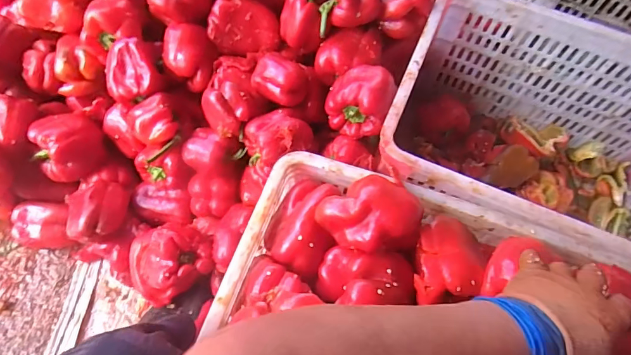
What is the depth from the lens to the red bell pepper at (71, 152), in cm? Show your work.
Opposite edges: (27, 136), (104, 136)
True size across the view ≈ 13.0 cm
Size in the image = 104 − 27 = 77 px
Focal length ≈ 410 px
Depth = focal length × true size / size in the image = 410 × 13.0 / 77 = 69.2 cm
